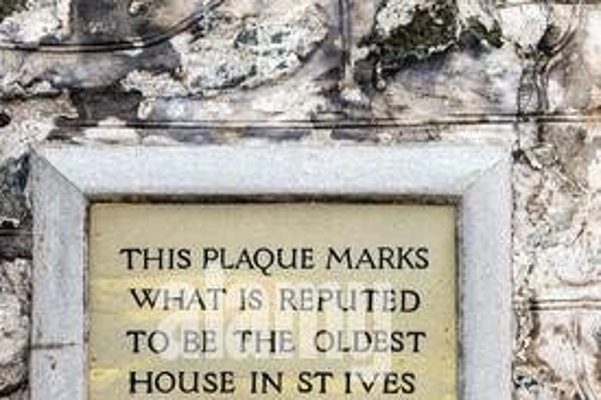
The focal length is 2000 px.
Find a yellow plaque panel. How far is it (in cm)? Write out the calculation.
Pixel: (272, 331)
Endpoints: (88, 331), (455, 331)
Span in the image = 455 - 88 = 367 px
Actual span: about 35.1 cm
Distance from the camera = focal length * actual span / span in the image = 2000 * 35.1 / 367 = 191.3 cm
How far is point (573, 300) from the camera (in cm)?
194.1
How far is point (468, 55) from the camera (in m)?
1.944
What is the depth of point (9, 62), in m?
1.942
